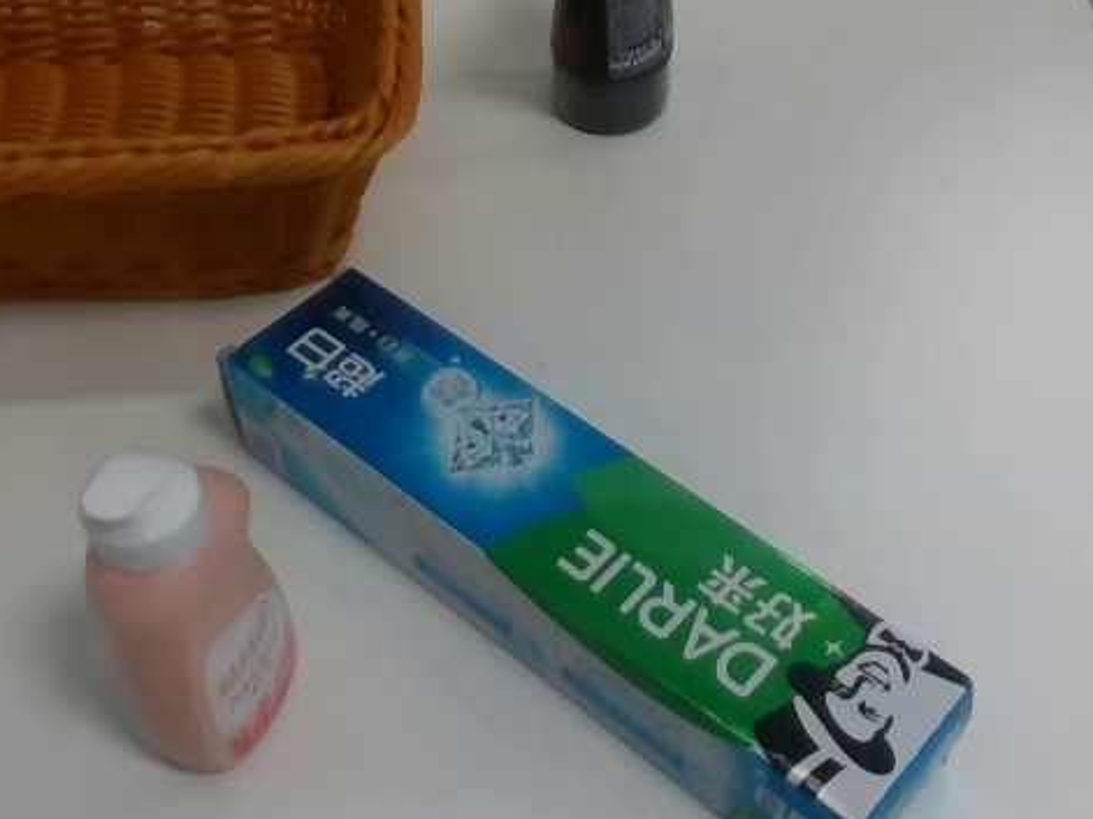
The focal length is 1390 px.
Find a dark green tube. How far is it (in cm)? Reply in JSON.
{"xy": [616, 22], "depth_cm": 51.3}
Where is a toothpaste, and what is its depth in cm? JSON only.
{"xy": [592, 555], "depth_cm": 38.7}
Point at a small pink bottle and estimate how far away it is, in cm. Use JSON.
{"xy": [182, 613], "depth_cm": 33.7}
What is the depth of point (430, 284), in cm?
50.6
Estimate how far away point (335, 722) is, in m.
0.41
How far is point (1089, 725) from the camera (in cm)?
39.8
